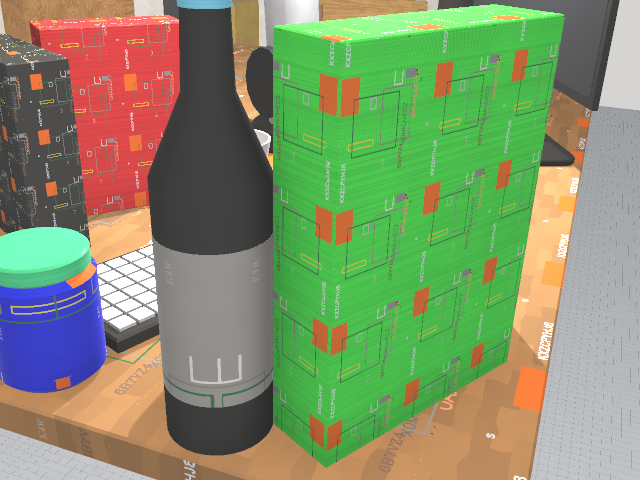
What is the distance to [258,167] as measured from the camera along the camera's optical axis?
41.5 cm

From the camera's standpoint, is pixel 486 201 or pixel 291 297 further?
pixel 486 201

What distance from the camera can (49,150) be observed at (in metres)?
0.690

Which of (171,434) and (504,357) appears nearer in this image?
(171,434)

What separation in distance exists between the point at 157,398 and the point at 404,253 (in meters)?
0.223

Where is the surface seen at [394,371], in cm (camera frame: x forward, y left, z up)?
(48.3, -5.0, -8.9)

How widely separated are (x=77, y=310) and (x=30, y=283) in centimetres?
4.0

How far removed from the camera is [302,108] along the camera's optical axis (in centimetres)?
39.0

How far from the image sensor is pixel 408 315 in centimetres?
47.0

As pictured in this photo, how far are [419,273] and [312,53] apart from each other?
0.539ft

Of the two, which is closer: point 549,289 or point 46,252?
point 46,252

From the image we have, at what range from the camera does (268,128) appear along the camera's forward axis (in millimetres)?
1049

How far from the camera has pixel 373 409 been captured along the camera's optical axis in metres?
0.482

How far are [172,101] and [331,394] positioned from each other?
0.493 m

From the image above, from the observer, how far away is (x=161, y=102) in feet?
2.693

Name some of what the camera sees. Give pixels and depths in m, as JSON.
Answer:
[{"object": "bottle", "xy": [213, 248], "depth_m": 0.412}]

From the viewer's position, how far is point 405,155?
1.354 ft

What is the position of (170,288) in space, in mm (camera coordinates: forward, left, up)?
(432, 91, -29)
